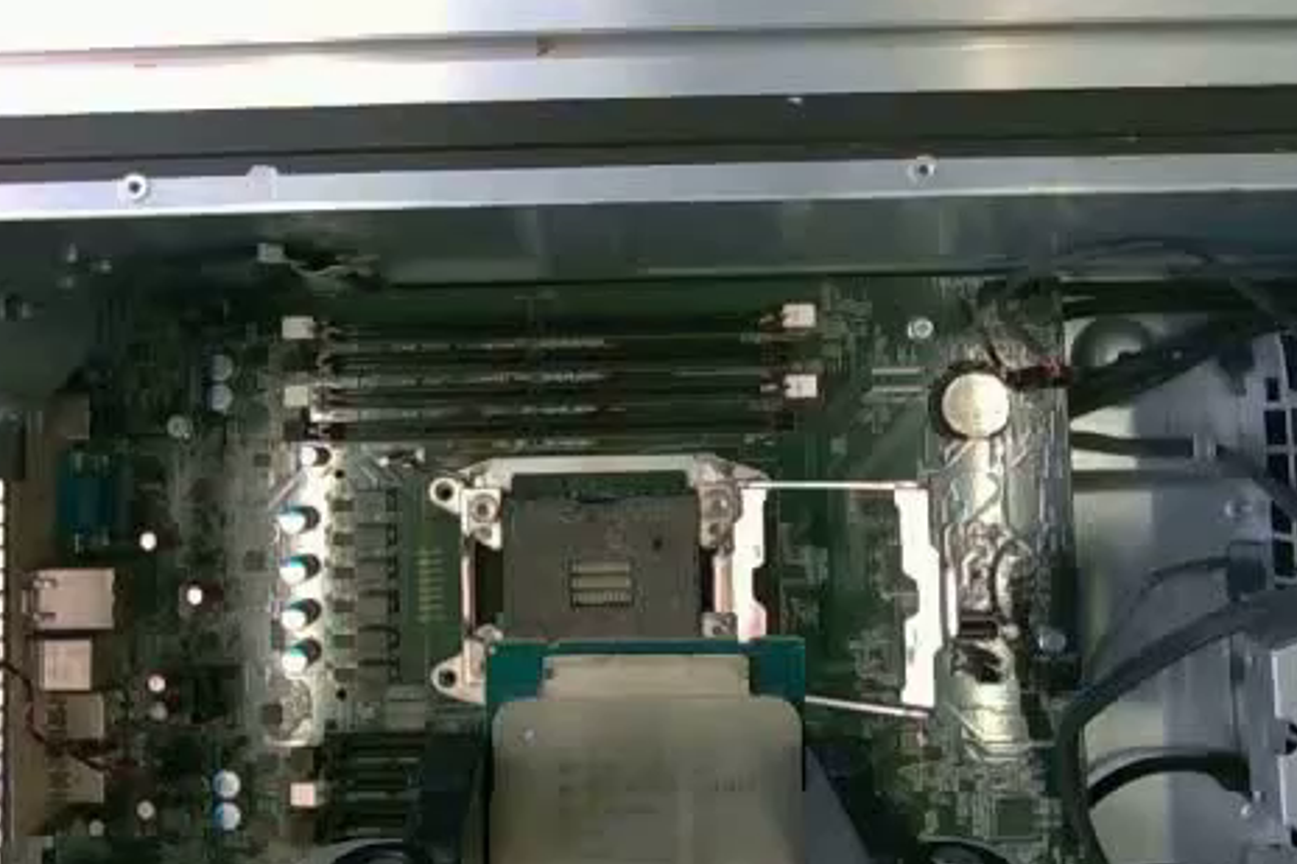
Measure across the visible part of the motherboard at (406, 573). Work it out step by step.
True span ≈ 30.5 cm
Edges: (23, 573), (1071, 573)
Span in the image = 1071 − 23 = 1048 px
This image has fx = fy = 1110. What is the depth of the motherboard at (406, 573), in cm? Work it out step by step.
Depth = focal length × true span ÷ span in the image = 1110 × 30.5 ÷ 1048 = 32.3 cm
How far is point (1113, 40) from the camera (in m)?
0.37
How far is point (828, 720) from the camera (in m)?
0.33
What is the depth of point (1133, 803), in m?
0.34
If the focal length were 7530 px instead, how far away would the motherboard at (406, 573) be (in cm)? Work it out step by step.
Depth = focal length × true span ÷ span in the image = 7530 × 30.5 ÷ 1048 = 219.1 cm
